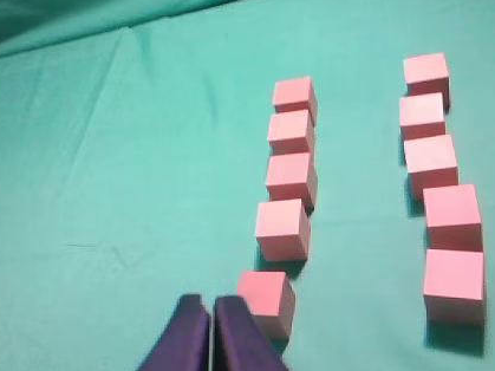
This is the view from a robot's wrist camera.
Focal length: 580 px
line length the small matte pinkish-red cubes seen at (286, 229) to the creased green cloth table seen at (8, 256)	251 mm
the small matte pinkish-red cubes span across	38 mm
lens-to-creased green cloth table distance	495 mm
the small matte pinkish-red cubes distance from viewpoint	382 mm
